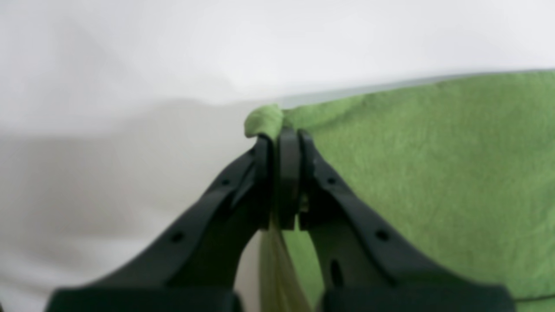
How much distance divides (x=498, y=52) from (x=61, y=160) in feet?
0.963

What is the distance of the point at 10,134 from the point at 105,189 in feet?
0.260

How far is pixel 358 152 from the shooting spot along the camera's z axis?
13.9 cm

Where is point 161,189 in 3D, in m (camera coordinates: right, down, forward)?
(-0.083, 0.021, 0.161)

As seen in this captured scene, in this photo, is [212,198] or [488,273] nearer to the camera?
[212,198]

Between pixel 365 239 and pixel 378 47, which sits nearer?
pixel 365 239

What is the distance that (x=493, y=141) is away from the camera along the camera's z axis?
13.8 cm

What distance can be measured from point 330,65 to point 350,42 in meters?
0.018

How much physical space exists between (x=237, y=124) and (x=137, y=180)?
0.080 meters

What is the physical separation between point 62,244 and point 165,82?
0.143m

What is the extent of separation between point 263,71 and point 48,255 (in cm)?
20.8

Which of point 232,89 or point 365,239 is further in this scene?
point 232,89

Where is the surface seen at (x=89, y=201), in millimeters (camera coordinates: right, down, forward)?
(-136, 30, 165)

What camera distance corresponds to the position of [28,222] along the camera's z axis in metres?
0.170

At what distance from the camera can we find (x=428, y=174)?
0.465ft

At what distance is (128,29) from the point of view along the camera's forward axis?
5.86 inches

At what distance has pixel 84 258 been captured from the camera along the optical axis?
0.561ft

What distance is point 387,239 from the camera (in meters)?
0.061

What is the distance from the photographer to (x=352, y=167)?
14.0 cm

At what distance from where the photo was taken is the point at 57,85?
0.156 metres

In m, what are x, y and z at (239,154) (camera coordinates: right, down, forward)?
(-0.028, -0.003, 0.156)
